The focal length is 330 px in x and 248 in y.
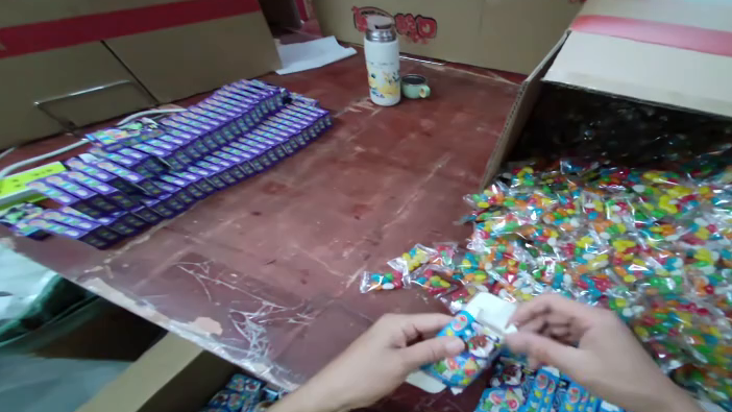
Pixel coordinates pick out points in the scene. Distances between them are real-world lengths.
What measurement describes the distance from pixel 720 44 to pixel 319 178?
579 mm

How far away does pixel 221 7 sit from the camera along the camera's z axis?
72.0 centimetres

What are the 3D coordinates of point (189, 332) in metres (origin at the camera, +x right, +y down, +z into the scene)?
(-0.200, 0.199, 0.447)

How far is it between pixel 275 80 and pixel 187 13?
199mm

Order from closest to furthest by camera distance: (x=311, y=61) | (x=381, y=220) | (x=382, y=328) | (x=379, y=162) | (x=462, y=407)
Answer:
(x=382, y=328), (x=462, y=407), (x=381, y=220), (x=379, y=162), (x=311, y=61)

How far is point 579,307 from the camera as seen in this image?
0.23 m

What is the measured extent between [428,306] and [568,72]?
38.4 cm

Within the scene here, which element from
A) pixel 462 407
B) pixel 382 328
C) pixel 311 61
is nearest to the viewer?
pixel 382 328

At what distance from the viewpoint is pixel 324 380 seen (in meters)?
0.26

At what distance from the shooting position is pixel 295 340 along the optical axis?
1.369 ft

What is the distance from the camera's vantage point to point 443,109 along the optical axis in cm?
72.7

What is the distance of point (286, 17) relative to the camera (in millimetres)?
1017

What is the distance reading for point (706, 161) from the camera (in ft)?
1.20

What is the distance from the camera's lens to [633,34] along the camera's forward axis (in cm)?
29.6

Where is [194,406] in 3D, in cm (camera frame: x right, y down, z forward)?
(-41.6, 67.8, 94.8)

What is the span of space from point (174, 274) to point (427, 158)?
1.500 ft

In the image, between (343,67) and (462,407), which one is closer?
(462,407)

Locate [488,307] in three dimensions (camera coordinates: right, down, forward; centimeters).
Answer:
(11.0, 12.1, 27.5)

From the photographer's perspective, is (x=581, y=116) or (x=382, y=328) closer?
(x=382, y=328)

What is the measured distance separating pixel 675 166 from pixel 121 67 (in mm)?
962

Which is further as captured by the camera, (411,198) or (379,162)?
(379,162)

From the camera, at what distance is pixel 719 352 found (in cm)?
28.5

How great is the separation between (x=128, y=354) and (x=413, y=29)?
1.28m
